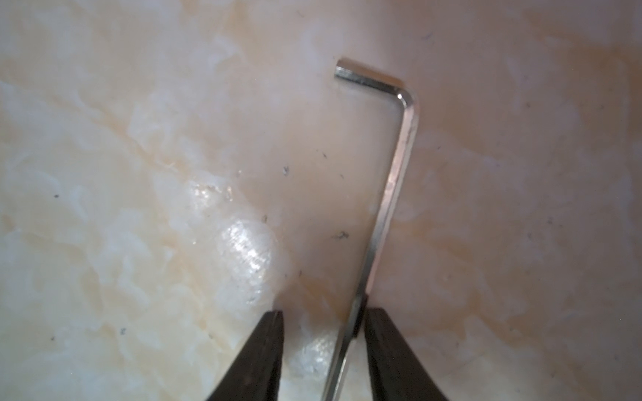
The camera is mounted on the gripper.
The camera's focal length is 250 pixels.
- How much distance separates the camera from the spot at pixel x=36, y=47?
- ~0.086 m.
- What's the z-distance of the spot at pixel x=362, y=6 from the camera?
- ~0.081 m.
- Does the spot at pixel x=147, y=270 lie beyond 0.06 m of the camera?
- Yes.
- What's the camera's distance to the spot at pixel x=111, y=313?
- ~0.101 m.
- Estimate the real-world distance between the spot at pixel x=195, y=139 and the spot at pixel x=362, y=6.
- ~0.072 m.
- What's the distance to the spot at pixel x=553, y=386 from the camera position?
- ~0.100 m.
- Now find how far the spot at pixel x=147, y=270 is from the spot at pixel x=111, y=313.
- ~0.024 m.
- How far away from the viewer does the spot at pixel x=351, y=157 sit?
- ~0.088 m.
